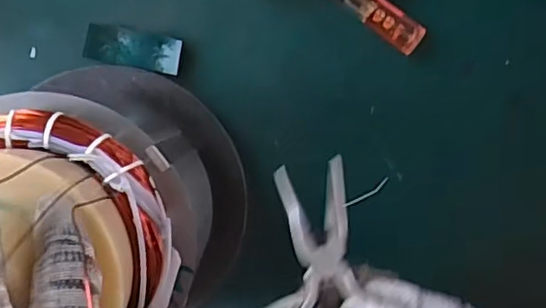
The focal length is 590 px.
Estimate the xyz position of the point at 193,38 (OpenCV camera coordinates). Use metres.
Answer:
(-0.058, -0.085, 0.428)

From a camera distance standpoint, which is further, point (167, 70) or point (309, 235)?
point (167, 70)

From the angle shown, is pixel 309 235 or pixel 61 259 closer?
pixel 61 259

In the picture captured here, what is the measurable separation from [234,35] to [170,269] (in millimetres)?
205

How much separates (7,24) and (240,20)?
0.575 feet

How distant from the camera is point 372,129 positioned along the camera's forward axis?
0.438 meters

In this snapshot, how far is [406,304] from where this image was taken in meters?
0.247

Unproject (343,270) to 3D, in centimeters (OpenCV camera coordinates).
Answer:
(2.9, 4.9, 24.8)

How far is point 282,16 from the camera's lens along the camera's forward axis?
1.409 ft

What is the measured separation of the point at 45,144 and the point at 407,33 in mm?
267

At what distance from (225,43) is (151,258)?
0.203 m

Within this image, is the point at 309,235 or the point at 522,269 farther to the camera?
the point at 522,269

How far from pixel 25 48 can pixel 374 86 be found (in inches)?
10.28

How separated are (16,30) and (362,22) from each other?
0.842 ft

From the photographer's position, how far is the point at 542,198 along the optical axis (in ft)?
1.463

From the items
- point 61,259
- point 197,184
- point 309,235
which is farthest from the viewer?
point 197,184

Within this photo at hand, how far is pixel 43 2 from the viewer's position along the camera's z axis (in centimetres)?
43.3

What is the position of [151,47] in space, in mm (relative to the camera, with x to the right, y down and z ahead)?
(-89, -79, 430)

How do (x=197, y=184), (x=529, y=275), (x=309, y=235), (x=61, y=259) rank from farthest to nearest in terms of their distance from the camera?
(x=529, y=275) → (x=197, y=184) → (x=309, y=235) → (x=61, y=259)

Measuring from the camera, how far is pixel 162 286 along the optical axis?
11.01 inches

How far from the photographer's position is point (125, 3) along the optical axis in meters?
0.427

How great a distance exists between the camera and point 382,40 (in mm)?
429

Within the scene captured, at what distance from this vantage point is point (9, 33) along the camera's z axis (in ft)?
1.429
